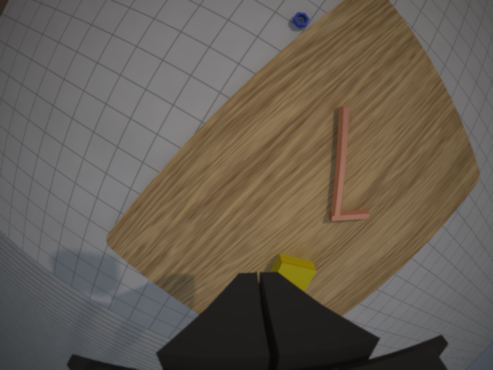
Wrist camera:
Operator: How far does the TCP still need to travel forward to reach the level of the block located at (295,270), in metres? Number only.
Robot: 0.060
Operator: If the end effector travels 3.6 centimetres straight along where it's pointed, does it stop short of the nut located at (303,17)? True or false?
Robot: True
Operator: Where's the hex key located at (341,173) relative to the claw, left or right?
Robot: right
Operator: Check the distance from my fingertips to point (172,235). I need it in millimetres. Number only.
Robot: 95
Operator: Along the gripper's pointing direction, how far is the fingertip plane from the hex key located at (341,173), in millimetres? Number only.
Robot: 68
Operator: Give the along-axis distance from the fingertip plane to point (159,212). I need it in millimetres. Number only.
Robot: 74
